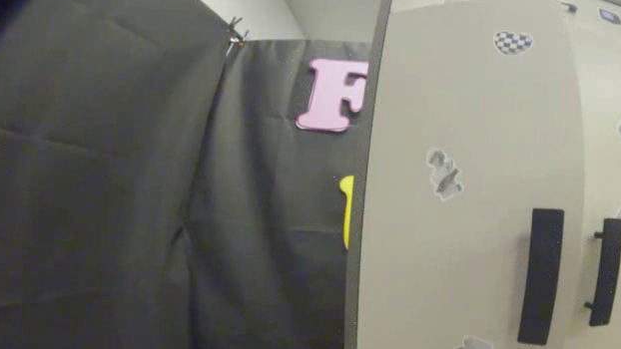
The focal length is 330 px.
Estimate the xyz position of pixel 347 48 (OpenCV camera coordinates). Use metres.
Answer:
(0.126, -0.638, 1.317)

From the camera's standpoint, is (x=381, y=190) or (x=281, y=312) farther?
(x=281, y=312)

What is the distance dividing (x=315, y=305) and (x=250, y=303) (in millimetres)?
231

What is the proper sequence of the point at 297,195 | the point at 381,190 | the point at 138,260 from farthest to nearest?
the point at 297,195
the point at 138,260
the point at 381,190

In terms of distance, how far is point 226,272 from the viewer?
104.0 cm

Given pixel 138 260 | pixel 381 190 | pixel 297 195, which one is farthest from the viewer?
pixel 297 195

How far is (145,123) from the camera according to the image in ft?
3.17

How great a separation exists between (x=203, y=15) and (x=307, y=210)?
3.543 ft

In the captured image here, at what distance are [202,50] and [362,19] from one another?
6.914 ft

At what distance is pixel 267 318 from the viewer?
38.93 inches

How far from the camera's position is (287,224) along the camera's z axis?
1.08 metres

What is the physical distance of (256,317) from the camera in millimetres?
990

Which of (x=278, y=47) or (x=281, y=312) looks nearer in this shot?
(x=281, y=312)

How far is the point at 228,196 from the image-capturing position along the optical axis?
1.13 metres

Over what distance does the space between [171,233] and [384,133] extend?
871 mm

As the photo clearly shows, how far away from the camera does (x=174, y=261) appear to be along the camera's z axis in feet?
3.25

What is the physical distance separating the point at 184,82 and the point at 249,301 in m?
0.94

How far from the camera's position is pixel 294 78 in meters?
1.28

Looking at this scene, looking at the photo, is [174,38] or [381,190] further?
[174,38]

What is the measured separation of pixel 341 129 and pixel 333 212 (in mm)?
357

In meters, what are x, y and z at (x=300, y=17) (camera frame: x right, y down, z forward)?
(-0.238, -1.837, 2.952)

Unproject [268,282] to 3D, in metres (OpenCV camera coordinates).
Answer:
(-0.161, 0.405, 1.026)

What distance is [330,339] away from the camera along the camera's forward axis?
3.131 feet
